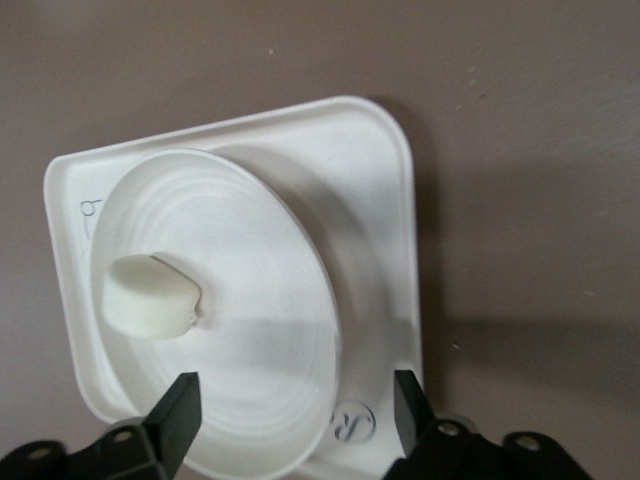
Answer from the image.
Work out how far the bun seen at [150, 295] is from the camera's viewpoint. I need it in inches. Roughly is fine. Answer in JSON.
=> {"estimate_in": 9}
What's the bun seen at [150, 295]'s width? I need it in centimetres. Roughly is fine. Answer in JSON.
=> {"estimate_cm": 6}
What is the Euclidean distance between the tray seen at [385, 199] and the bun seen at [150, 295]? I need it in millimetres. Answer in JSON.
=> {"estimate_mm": 148}
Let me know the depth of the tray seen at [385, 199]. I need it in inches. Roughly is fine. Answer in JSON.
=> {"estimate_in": 7}
